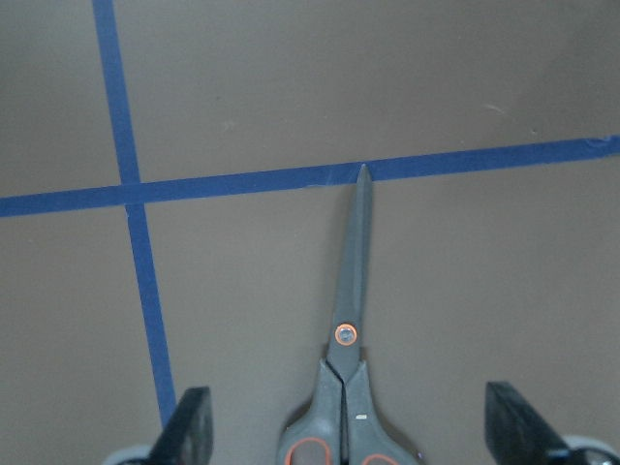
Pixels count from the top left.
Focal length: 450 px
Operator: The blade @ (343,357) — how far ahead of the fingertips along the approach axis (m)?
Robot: approximately 0.061 m
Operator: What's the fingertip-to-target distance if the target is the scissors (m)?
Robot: approximately 0.076 m
